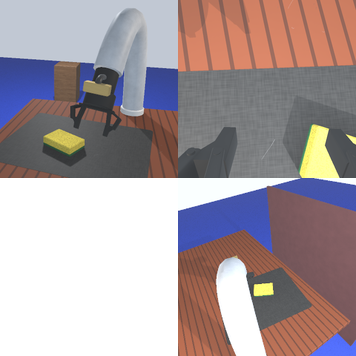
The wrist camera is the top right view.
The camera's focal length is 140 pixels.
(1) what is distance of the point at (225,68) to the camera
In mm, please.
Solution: 196 millimetres
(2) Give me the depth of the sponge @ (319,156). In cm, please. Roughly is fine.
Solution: 16 centimetres
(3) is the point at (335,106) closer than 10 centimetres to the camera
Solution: no
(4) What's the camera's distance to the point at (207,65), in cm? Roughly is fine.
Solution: 20 centimetres
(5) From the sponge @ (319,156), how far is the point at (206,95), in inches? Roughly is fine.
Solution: 6 inches
